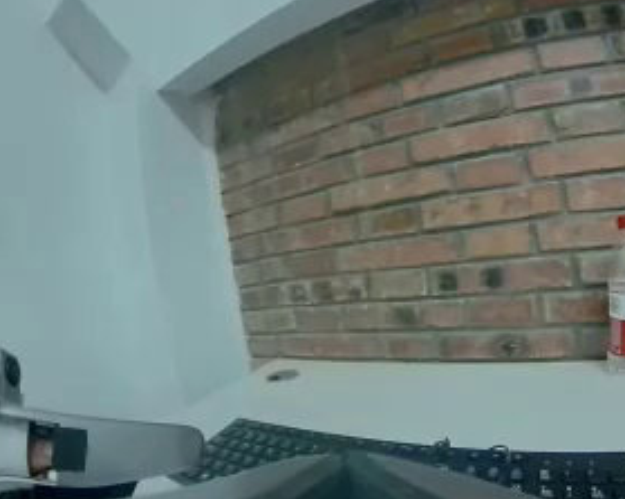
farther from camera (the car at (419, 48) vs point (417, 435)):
not in view
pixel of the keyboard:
(552, 479)
